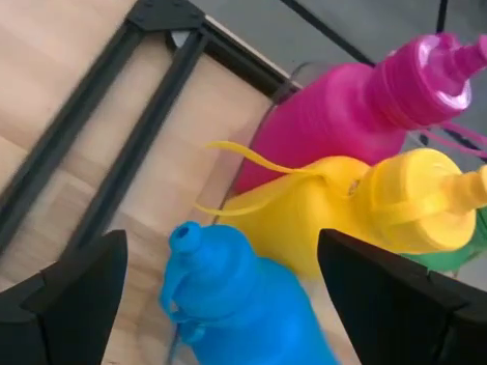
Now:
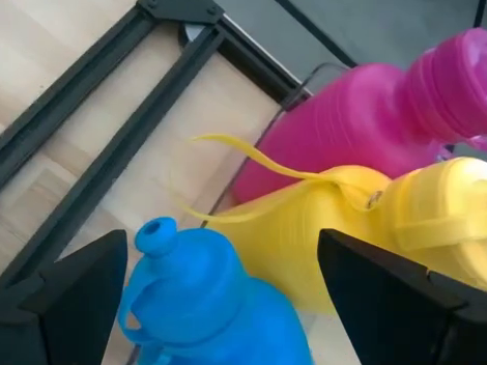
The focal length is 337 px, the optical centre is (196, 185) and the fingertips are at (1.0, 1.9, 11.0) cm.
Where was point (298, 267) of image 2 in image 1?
[298, 246]
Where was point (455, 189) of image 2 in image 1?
[413, 176]
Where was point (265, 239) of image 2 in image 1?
[269, 225]
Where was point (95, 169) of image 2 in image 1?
[111, 179]
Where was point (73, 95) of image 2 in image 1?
[81, 115]
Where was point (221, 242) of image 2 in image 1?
[237, 237]
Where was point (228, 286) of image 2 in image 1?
[246, 273]
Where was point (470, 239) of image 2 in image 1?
[426, 215]
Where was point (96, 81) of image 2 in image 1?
[98, 98]
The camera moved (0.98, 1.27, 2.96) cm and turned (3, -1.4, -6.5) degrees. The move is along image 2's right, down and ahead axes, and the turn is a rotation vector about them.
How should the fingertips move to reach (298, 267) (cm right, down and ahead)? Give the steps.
In image 1: (298, 246)
Lens distortion: small
With the camera's turn undone = (298, 246) rotated by (-3, 1.4, 6.5) degrees = (300, 277)
Shift in y = 277 - 267 = 10 px
Pixels from centre = 277 - 185 = 92 px
Depth = (focal length * move down - pixels from centre * move ahead) / shift = (337 * 1.27 - 92 * 2.96) / 10 = (427.99 - 272.32) / 10 = 155.67 / 10 = 15.6 cm
Right of the camera = (x - centre x) * depth / focal length = (298 - 196) * 15.6 / 337 = 4.7 cm
Down from the camera = (y - centre y) * depth / focal length = (267 - 185) * 15.6 / 337 = 3.8 cm
From the fingertips = (right, down, depth) - fingertips = (4.7, 3.8, 15.6) - (1.0, 1.9, 11.0) = (3.7, 1.9, 4.6) cm
Between the fingers? no
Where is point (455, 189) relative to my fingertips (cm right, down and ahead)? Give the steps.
In image 1: (413, 176)
Lens distortion: small
With the camera's turn undone = (413, 176) rotated by (-3, 1.4, 6.5) degrees = (424, 219)
Shift in x = 424 - 455 = -31 px
Pixels from centre = 424 - 196 = 228 px
Depth = (focal length * move right - pixels from centre * move ahead) / shift = (337 * 0.98 - 228 * 2.96) / (-31) = (330.26 - 674.88) / (-31) = -344.62 / (-31) = 11.1 cm
Right of the camera = (x - centre x) * depth / focal length = (455 - 196) * 11.1 / 337 = 8.5 cm
Down from the camera = (y - centre y) * depth / focal length = (189 - 185) * 11.1 / 337 = 0.1 cm
From the fingertips = (right, down, depth) - fingertips = (8.5, 0.1, 11.1) - (1.0, 1.9, 11.0) = (7.5, -1.8, 0.1) cm
Between the fingers? no
